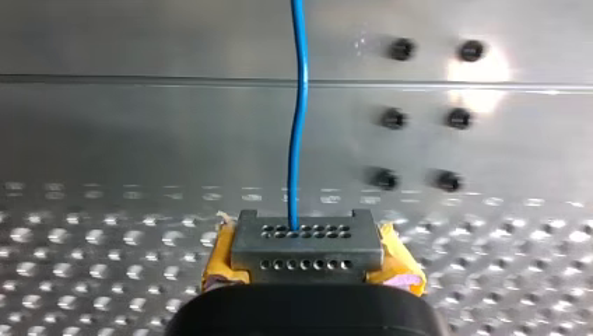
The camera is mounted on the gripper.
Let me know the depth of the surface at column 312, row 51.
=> 19.0 cm.
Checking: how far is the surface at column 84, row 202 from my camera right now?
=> 21.5 cm.
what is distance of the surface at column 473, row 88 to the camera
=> 19.2 cm.
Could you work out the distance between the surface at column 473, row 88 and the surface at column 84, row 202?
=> 19.7 cm.
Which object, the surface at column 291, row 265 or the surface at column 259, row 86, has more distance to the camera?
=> The surface at column 259, row 86.
